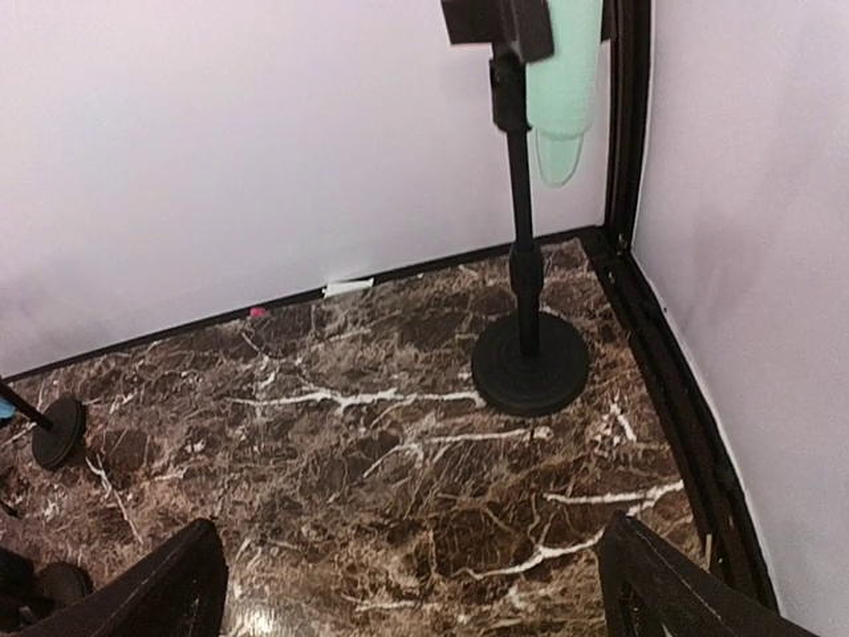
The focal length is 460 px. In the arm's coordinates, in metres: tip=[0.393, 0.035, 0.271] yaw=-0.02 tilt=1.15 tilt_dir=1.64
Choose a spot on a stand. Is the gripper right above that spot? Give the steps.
Stand: at (528, 357)
Spot straight below the gripper: (486, 608)
Offset right in the image ≈ 0.056 m
Offset up in the image ≈ 0.206 m
Image right, in the arm's axes = (cos(yaw), sin(yaw)) = (cos(-0.02), sin(-0.02)) = (1.000, -0.020)
Image up, in the arm's axes = (-sin(yaw), cos(yaw)) = (0.020, 1.000)
Move = offset right · image right + offset up · image up = 0.056 · (1.000, -0.020) + 0.206 · (0.020, 1.000) = (0.060, 0.205) m
Goal = tip + move = (0.393, 0.035) + (0.060, 0.205) = (0.453, 0.240) m
Distance to move = √(0.060² + 0.205²) = 0.214 m
Lined up (within 0.02 m)? 0.214 ≥ 0.02, so no
